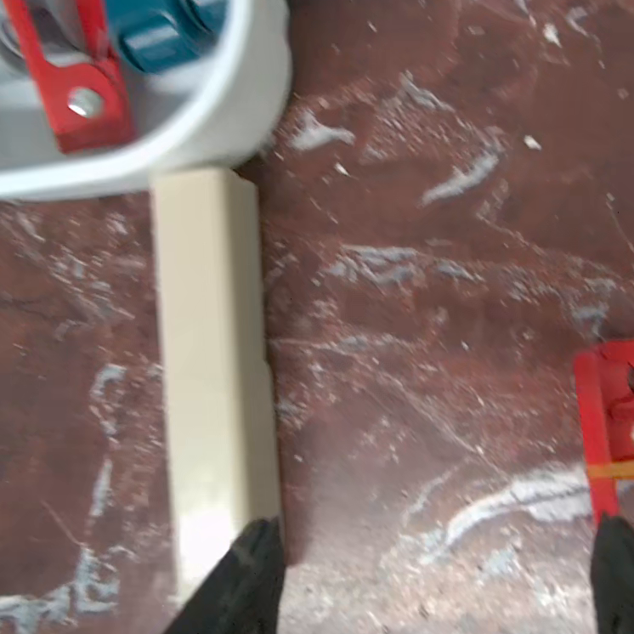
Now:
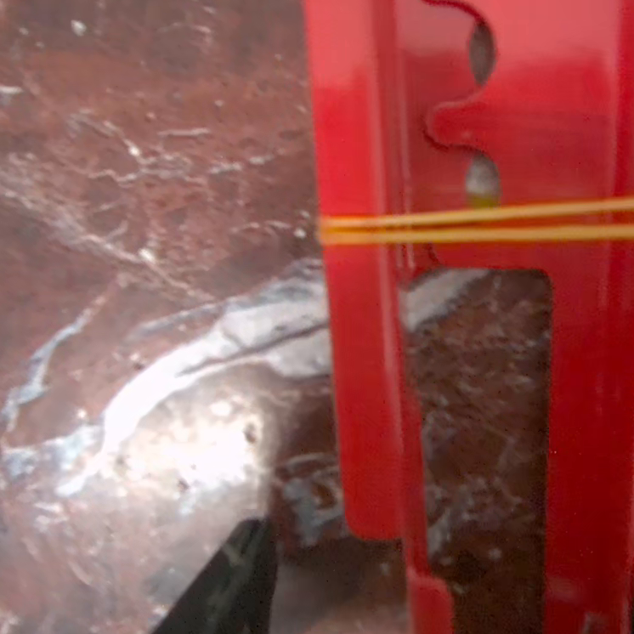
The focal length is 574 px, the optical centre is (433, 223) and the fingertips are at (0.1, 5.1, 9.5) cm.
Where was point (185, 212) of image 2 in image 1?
[499, 432]
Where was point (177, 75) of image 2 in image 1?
[504, 370]
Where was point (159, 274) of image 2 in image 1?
[484, 459]
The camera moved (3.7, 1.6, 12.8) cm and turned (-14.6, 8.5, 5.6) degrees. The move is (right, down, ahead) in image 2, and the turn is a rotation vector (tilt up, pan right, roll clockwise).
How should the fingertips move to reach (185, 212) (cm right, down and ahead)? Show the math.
In image 1: (499, 432)
Lens distortion: small
With the camera's turn undone = (499, 432) rotated by (14.6, -8.5, -5.6) degrees = (424, 274)
Parallax in x = 424 - 185 = 239 px
Pixels from centre = 424 - 433 = -9 px
Depth = (focal length * move right - pixels from centre * move ahead) / parallax = (574 * 3.7 - (-9) * 12.8) / 239 = (2123.8 - (-115.2)) / 239 = 2239 / 239 = 9.4 cm
Right of the camera = (x - centre x) * depth / focal length = (185 - 433) * 9.4 / 574 = -4.1 cm
Down from the camera = (y - centre y) * depth / focal length = (212 - 223) * 9.4 / 574 = -0.2 cm
Offset = (right, down, depth) - fingertips = (-4.1, -0.2, 9.4) - (0.1, 5.1, 9.5) = (-4.2, -5.3, -0.1) cm
If I closed now, would that point be between the fingertips? no
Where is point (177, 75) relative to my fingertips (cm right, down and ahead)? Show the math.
In image 1: (504, 370)
Lens distortion: small
With the camera's turn undone = (504, 370) rotated by (14.6, -8.5, -5.6) degrees = (424, 217)
Parallax in x = 424 - 177 = 247 px
Pixels from centre = 424 - 433 = -9 px
Depth = (focal length * move right - pixels from centre * move ahead) / parallax = (574 * 3.7 - (-9) * 12.8) / 247 = (2123.8 - (-115.2)) / 247 = 2239 / 247 = 9.1 cm
Right of the camera = (x - centre x) * depth / focal length = (177 - 433) * 9.1 / 574 = -4.1 cm
Down from the camera = (y - centre y) * depth / focal length = (75 - 223) * 9.1 / 574 = -2.3 cm
Offset = (right, down, depth) - fingertips = (-4.1, -2.3, 9.1) - (0.1, 5.1, 9.5) = (-4.2, -7.4, -0.4) cm
If I closed now, would that point be between the fingertips? no
